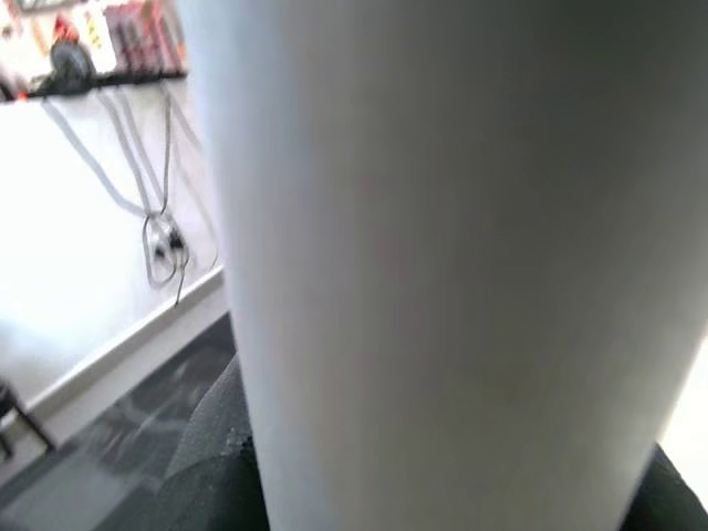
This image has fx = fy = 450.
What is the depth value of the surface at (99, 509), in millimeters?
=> About 263 millimeters.
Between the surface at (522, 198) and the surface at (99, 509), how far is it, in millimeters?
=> About 316 millimeters.
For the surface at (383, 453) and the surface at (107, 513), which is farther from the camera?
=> The surface at (107, 513).
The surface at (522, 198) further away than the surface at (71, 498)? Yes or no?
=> No.
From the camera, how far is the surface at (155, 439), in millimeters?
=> About 306 millimeters.
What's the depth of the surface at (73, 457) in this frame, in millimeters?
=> About 296 millimeters.
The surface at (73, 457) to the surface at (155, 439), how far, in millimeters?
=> About 52 millimeters.
